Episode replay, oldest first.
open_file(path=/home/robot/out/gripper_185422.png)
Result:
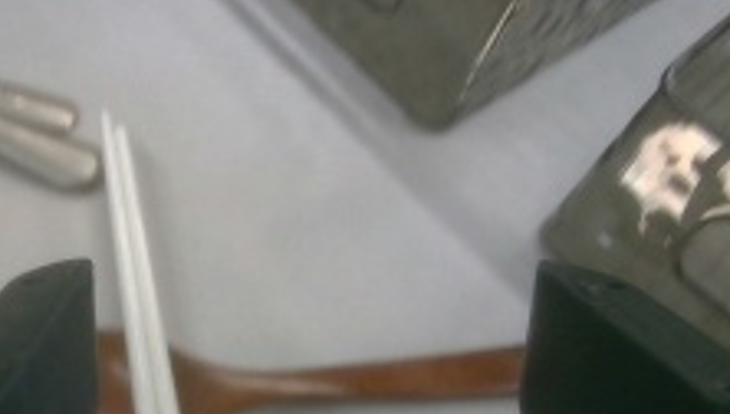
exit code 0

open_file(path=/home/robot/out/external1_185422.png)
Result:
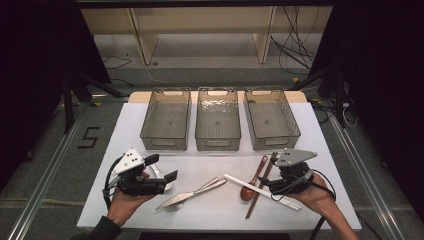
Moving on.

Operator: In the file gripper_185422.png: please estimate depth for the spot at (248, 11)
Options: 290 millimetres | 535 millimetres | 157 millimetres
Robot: 290 millimetres
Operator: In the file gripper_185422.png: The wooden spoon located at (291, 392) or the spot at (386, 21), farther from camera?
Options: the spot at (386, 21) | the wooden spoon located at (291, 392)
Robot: the spot at (386, 21)
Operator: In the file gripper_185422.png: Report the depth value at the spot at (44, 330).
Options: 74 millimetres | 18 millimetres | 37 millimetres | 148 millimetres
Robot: 74 millimetres
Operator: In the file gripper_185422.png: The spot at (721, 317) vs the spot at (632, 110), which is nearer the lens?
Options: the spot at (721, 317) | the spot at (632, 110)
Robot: the spot at (721, 317)
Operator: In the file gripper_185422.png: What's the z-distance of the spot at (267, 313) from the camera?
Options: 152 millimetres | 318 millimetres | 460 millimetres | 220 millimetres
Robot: 220 millimetres
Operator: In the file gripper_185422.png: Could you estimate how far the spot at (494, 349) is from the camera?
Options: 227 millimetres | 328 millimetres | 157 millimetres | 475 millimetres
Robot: 227 millimetres
